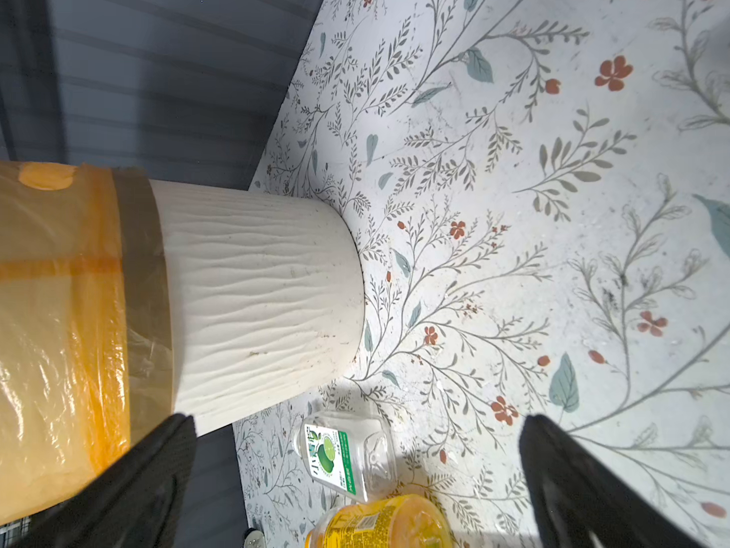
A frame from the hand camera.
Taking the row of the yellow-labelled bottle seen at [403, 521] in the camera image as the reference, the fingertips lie above it.
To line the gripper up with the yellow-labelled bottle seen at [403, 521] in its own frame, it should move 3.8 cm right and 21.7 cm down.
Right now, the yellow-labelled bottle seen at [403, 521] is 23.5 cm from the gripper tips.
